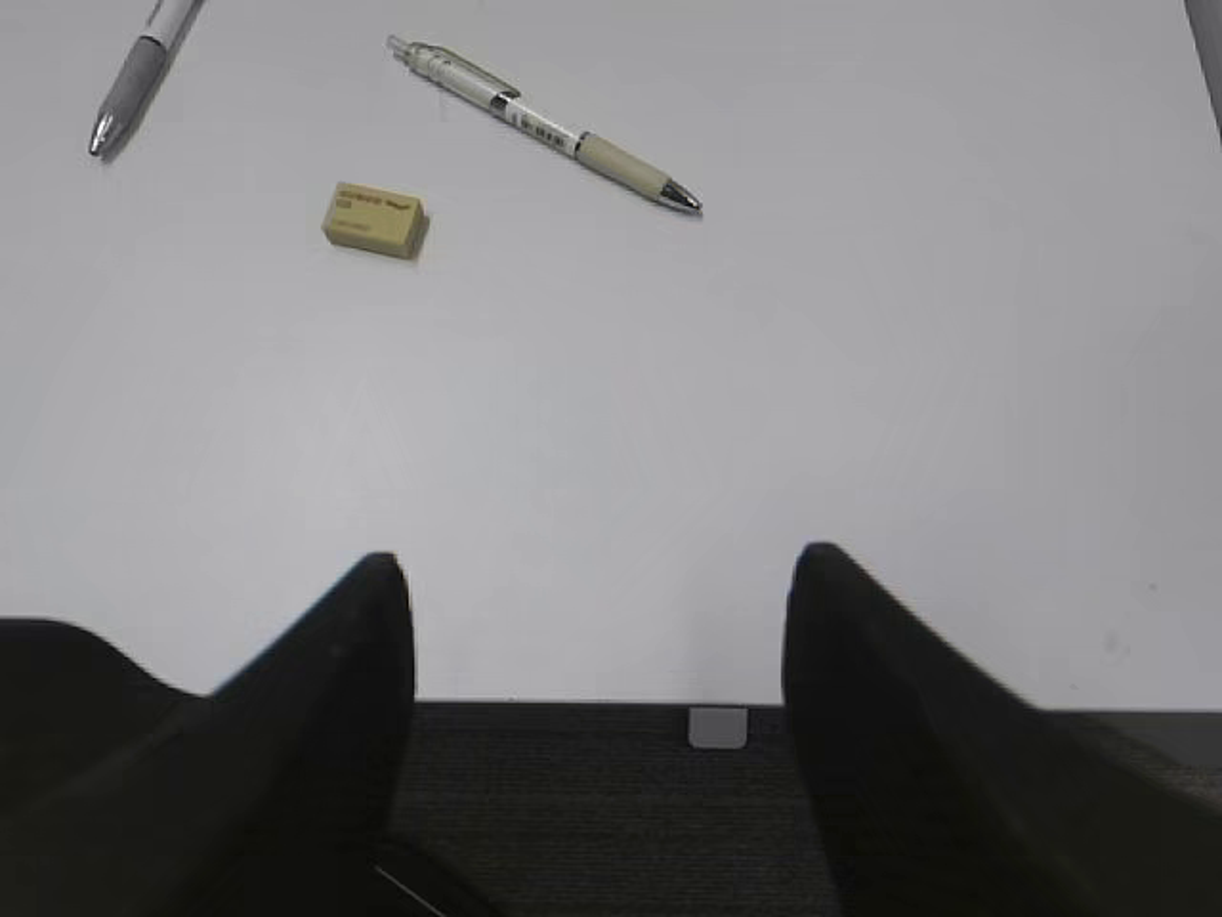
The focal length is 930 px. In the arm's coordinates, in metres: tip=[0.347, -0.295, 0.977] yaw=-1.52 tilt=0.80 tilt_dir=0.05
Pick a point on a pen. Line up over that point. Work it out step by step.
Pen: pixel (440, 65)
Spot straight below the gripper: (595, 726)
Gap right in the image ≈ -0.061 m
Gap up in the image ≈ 0.252 m
Image right, in the arm's axes = (cos(yaw), sin(yaw)) = (cos(-1.52), sin(-1.52)) = (0.051, -0.999)
Image up, in the arm's axes = (-sin(yaw), cos(yaw)) = (0.999, 0.051)
Move = gap right × image right + gap up × image up = -0.061 × (0.051, -0.999) + 0.252 × (0.999, 0.051) = (0.249, 0.074) m
Goal = tip + move = (0.347, -0.295) + (0.249, 0.074) = (0.596, -0.221) m
Length of the move = √(0.249² + 0.074²) = 0.260 m
Lined up before the move (within 0.02 m)? 0.260 ≥ 0.02, so no
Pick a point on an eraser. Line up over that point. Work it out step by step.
Eraser: pixel (367, 218)
Spot straight below the gripper: (595, 726)
Gap right in the image ≈ -0.084 m
Gap up in the image ≈ 0.179 m
Image right, in the arm's axes = (cos(yaw), sin(yaw)) = (cos(-1.52), sin(-1.52)) = (0.051, -0.999)
Image up, in the arm's axes = (-sin(yaw), cos(yaw)) = (0.999, 0.051)
Move = gap right × image right + gap up × image up = -0.084 × (0.051, -0.999) + 0.179 × (0.999, 0.051) = (0.175, 0.093) m
Goal = tip + move = (0.347, -0.295) + (0.175, 0.093) = (0.522, -0.202) m
Length of the move = √(0.175² + 0.093²) = 0.198 m
Lined up before the move (within 0.02 m)? 0.198 ≥ 0.02, so no
